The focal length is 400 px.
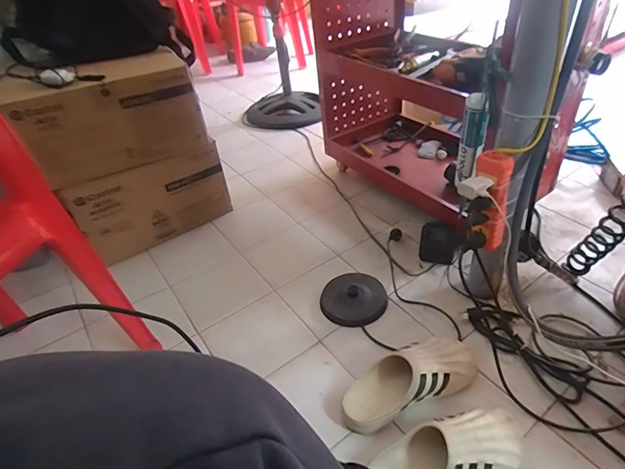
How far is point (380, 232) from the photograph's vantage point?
1127mm

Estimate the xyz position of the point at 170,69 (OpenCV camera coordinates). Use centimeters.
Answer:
(-32.1, -37.5, 94.5)

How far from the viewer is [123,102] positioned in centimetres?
91.5

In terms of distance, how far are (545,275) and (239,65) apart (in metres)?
2.062

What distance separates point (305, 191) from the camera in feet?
4.353

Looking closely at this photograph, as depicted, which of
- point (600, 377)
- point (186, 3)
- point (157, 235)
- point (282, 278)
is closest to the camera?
point (600, 377)

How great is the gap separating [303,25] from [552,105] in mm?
1951

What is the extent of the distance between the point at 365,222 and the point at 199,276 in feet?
1.568

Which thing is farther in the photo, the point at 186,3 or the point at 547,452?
the point at 186,3

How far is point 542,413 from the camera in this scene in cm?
68.6

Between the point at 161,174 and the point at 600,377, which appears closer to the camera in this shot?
the point at 600,377

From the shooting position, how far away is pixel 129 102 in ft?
3.025

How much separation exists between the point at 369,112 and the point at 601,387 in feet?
3.547

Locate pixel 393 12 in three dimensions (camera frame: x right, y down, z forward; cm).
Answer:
(26.4, -71.9, 127.6)

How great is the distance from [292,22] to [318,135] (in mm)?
956

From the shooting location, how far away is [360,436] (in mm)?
701

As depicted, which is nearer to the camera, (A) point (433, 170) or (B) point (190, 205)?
(B) point (190, 205)

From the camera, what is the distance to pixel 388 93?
4.596 feet

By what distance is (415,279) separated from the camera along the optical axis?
38.47 inches

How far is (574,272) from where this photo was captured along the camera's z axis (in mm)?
873

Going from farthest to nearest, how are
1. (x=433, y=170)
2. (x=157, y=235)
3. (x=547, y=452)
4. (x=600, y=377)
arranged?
(x=433, y=170), (x=157, y=235), (x=600, y=377), (x=547, y=452)

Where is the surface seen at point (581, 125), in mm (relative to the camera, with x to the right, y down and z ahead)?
(871, -353, 1221)

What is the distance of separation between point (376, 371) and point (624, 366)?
1.586 ft
